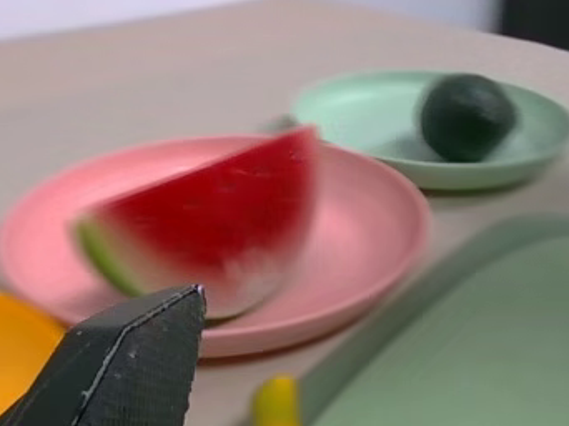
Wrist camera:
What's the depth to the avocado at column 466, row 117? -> Approx. 395 millimeters
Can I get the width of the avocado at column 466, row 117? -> Approx. 54 millimeters
